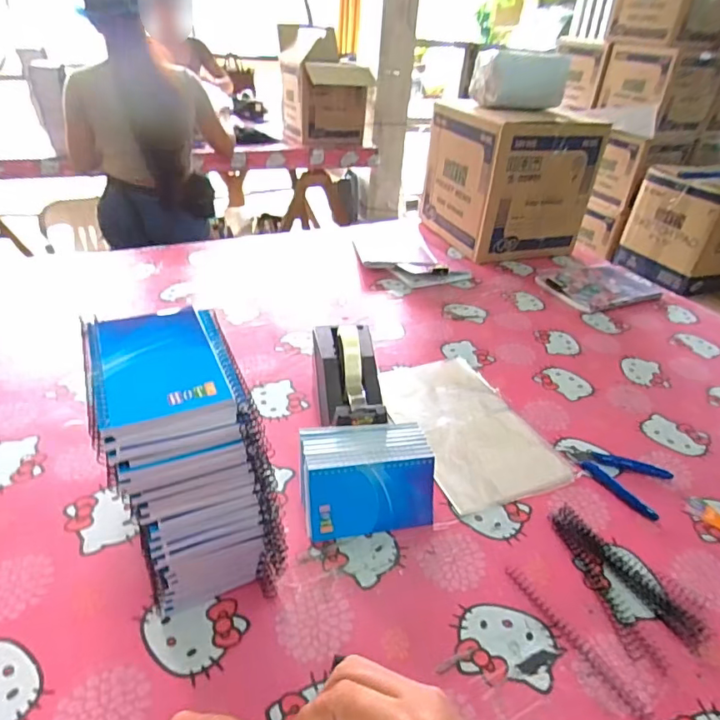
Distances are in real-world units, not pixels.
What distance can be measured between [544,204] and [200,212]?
113.2cm

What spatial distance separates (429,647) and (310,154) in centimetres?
192.4

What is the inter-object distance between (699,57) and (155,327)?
230.6cm

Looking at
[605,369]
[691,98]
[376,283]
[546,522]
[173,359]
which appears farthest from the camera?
[691,98]

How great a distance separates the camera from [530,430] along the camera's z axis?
0.66 meters

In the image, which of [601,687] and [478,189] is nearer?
[601,687]

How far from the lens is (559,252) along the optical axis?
3.934 feet

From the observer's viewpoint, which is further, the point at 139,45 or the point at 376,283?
the point at 139,45

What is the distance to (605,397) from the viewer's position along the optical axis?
2.422ft

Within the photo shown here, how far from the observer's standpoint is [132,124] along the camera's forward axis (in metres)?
1.46

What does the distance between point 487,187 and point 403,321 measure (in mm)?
381

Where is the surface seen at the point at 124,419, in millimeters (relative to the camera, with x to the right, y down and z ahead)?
(-145, 37, 306)

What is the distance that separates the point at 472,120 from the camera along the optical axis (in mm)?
1060

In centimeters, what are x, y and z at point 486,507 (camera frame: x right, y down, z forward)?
(14.3, 16.7, 56.4)

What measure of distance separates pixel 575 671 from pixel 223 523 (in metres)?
0.32

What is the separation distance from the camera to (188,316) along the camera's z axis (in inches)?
16.15

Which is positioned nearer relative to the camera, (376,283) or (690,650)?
(690,650)

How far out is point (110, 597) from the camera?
450 millimetres

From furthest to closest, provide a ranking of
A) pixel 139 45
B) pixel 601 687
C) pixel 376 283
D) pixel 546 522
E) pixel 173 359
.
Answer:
1. pixel 139 45
2. pixel 376 283
3. pixel 546 522
4. pixel 601 687
5. pixel 173 359

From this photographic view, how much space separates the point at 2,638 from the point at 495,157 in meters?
1.05

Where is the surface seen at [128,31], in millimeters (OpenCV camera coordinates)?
(-630, -896, 1357)

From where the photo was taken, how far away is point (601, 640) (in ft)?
1.46

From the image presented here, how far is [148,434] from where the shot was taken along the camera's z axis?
0.31 m
